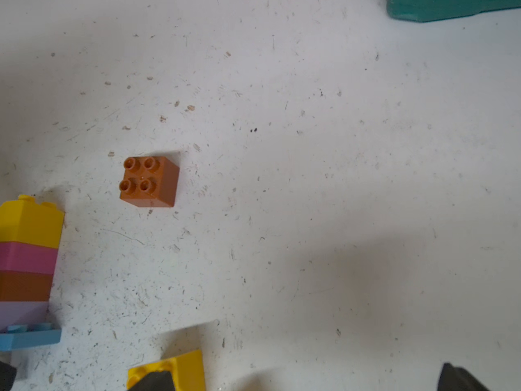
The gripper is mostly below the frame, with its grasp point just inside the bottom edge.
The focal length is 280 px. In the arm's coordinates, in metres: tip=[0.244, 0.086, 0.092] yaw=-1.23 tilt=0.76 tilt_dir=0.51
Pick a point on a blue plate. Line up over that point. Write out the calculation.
Blue plate: at (20, 338)
Spot straight below the gripper: (323, 355)
Error right in the image ~ -0.208 m
Error up in the image ~ 0.007 m
Image right, in the arm's axes = (cos(yaw), sin(yaw)) = (cos(-1.23), sin(-1.23)) = (0.334, -0.942)
Image up, in the arm's axes = (-sin(yaw), cos(yaw)) = (0.942, 0.334)
Move = error right * image right + error up * image up = -0.208 * (0.334, -0.942) + 0.007 * (0.942, 0.334) = (-0.063, 0.198) m
Target = tip + move = (0.244, 0.086) + (-0.063, 0.198) = (0.181, 0.284) m
Distance to move = sqrt((-0.063)**2 + 0.198**2) = 0.208 m
Lined up to begin with (within 0.02 m)? 0.208 >= 0.02, so no
